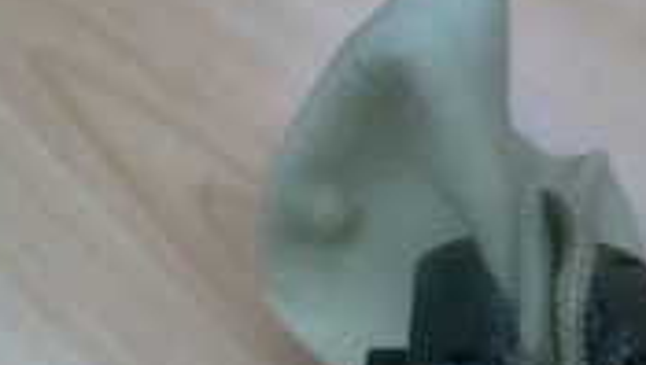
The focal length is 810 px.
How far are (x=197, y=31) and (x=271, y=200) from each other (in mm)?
70

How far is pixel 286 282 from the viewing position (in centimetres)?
11.3

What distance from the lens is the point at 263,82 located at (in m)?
0.16

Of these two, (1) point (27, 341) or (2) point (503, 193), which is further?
(1) point (27, 341)

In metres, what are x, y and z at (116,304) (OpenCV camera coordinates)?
(-0.035, 0.021, 0.144)

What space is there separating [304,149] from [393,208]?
0.01 metres

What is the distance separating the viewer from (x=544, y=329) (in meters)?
0.09

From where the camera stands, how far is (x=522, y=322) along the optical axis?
3.44 inches

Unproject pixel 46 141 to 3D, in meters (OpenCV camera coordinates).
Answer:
(-0.051, -0.007, 0.163)

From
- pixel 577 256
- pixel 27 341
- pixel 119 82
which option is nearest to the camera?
pixel 577 256

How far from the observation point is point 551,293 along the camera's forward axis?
9.0 centimetres

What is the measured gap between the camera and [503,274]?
9.2 centimetres

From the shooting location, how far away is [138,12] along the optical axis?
176mm

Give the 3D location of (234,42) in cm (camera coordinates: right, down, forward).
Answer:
(-1.7, -2.7, 16.8)

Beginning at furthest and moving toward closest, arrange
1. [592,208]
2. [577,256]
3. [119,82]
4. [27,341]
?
1. [119,82]
2. [27,341]
3. [592,208]
4. [577,256]

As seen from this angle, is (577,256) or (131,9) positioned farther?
(131,9)

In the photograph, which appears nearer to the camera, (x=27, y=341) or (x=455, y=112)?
(x=455, y=112)

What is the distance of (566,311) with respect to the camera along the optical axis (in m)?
0.09

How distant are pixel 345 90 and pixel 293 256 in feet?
0.08

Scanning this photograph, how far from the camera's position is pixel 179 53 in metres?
0.17

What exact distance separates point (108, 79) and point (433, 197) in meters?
0.09

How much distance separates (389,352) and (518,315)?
1.6 centimetres

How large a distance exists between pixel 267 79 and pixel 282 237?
58 mm
